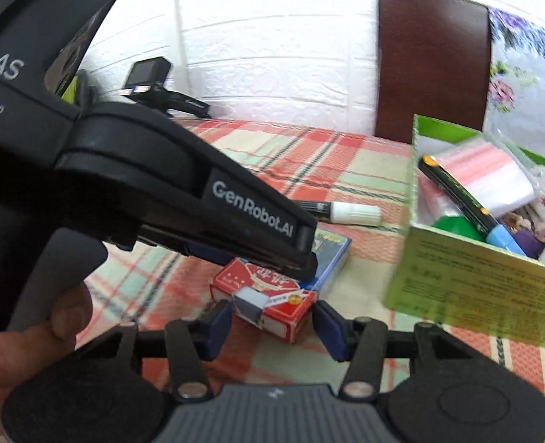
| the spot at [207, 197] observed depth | 65 millimeters |
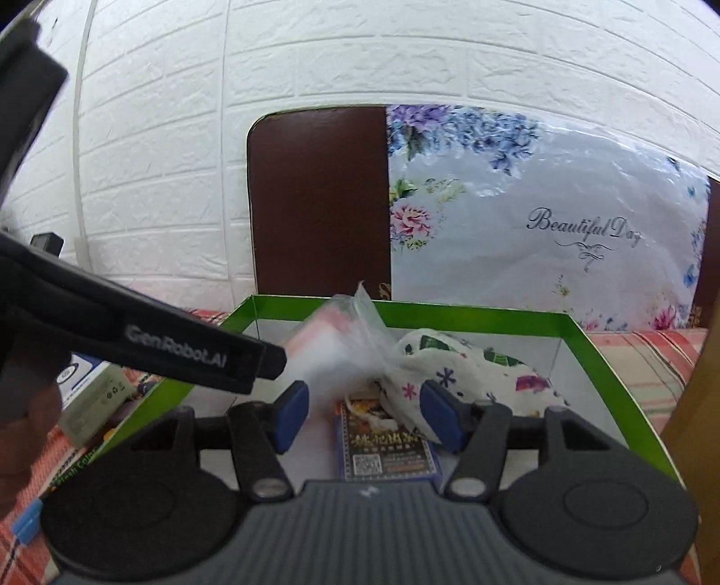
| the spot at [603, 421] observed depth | 171 millimeters |
